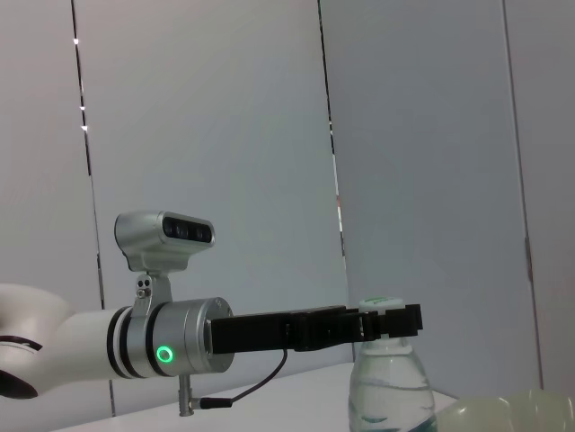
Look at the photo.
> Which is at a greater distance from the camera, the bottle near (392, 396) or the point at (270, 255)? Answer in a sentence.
That's the point at (270, 255).
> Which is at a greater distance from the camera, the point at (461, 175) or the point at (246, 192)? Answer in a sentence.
That's the point at (246, 192).
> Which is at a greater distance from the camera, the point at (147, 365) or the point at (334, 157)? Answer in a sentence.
That's the point at (334, 157).
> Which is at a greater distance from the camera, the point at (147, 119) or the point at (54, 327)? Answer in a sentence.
That's the point at (147, 119).
